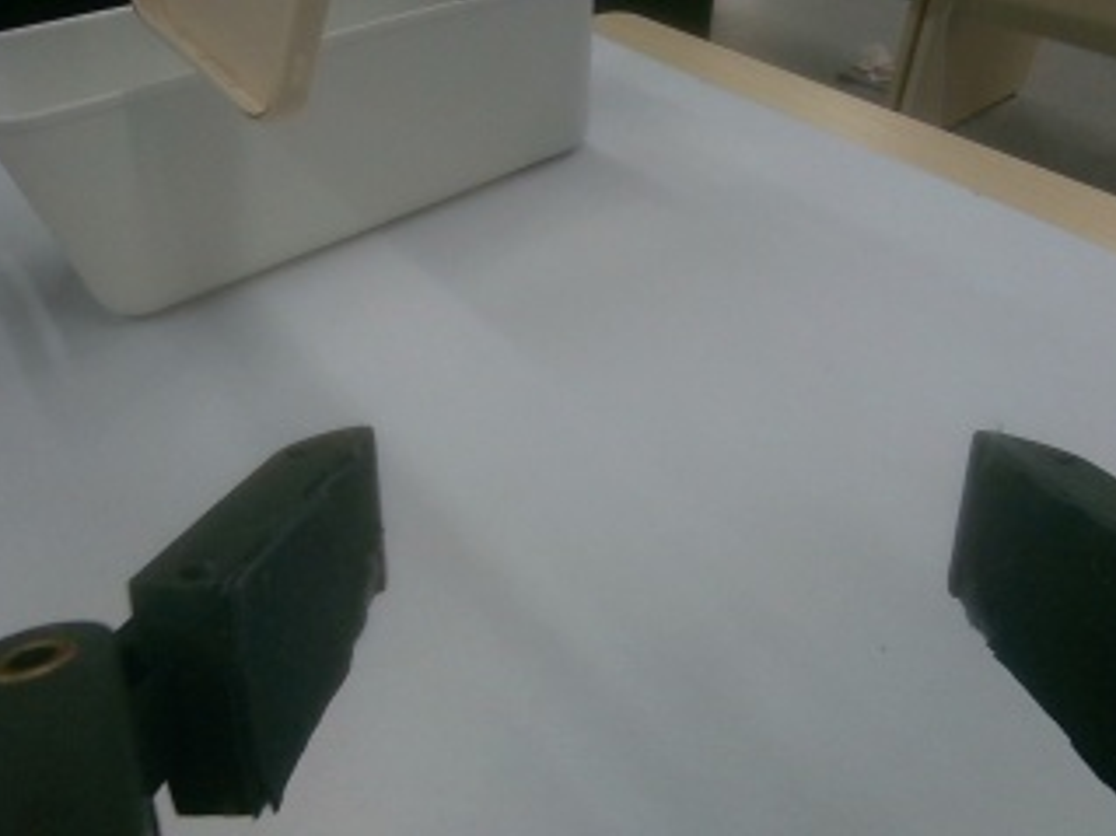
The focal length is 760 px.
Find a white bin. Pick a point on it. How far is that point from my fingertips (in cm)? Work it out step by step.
Where the fingertips would meet: at (660, 460), depth ≈ 11.2 cm
White bin: at (187, 194), depth ≈ 30.6 cm
Ahead = object depth − fingertip depth = 30.6 − 11.2 = 19.4 cm
Right of the fingertips ≈ -17.6 cm
Down from the fingertips ≈ -9.6 cm
Distance = √(ahead² + right² + down²) = √(19.4² + (-17.6)² + (-9.6)²) = 27.9 cm
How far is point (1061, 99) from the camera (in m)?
2.08
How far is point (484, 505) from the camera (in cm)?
25.6
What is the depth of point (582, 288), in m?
0.34
